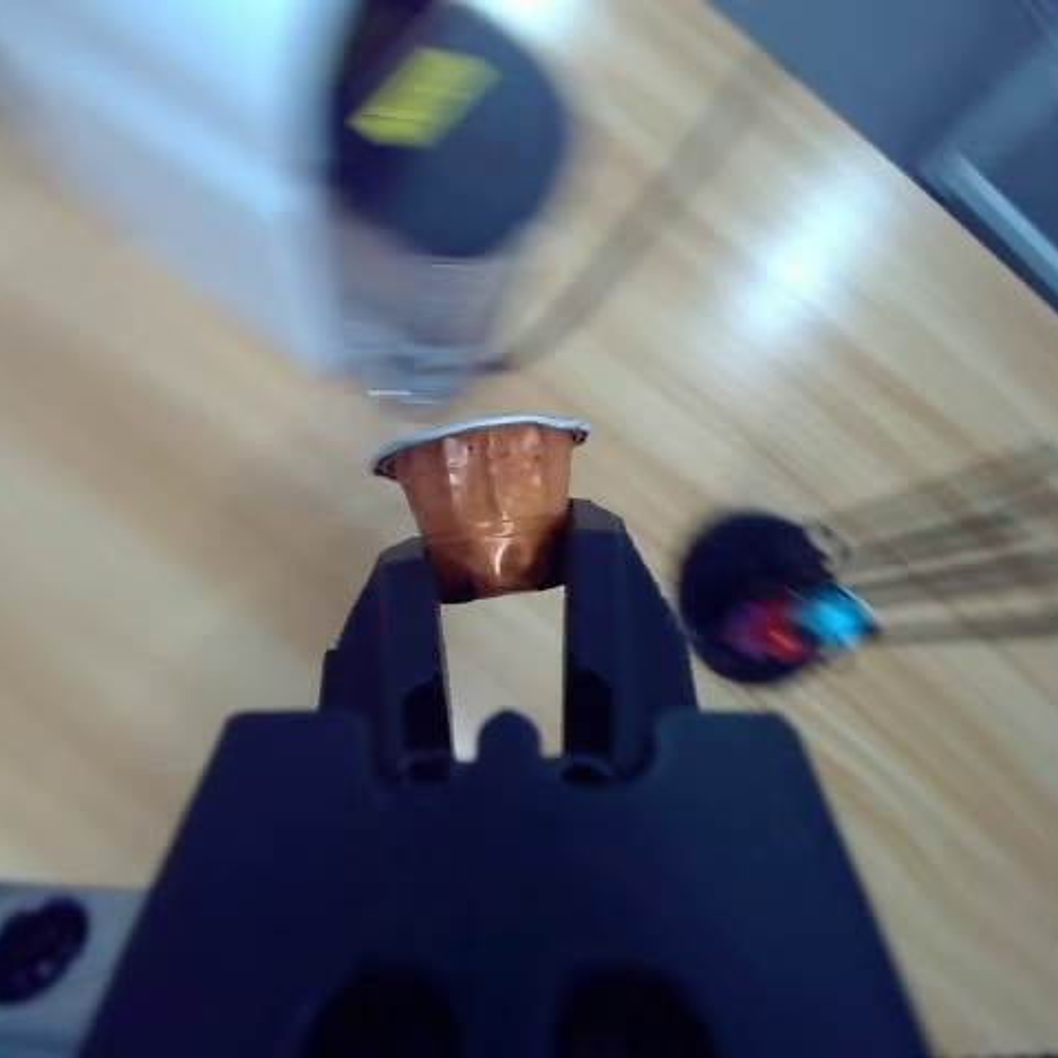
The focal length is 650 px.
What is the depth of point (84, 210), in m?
0.362
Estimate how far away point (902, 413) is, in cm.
46.0
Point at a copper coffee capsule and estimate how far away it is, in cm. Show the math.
Position in the image: (481, 483)
Edges: (476, 422), (503, 592)
Span in the image = sqrt((503 - 476)**2 + (592 - 422)**2) = 172 px
Real span ~ 2.8 cm
Distance = focal length * real span / span in the image = 650 * 2.8 / 172 = 10.6 cm
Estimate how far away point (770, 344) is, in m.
0.446
